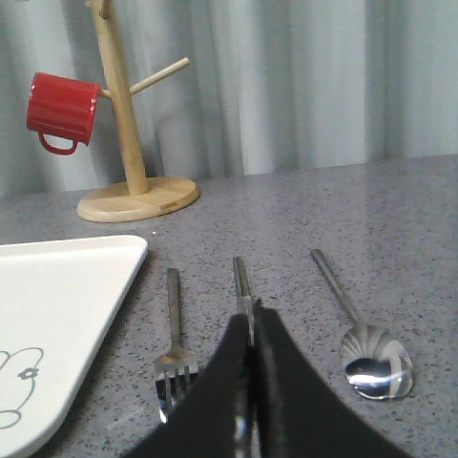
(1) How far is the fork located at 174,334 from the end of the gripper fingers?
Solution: 0.204 metres
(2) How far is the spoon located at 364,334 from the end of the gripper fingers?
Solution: 0.190 metres
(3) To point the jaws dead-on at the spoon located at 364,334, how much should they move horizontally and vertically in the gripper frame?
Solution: 0.068 metres to the right and 0.097 metres down
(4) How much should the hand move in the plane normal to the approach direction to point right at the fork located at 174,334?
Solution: 0.052 metres to the left and 0.109 metres down
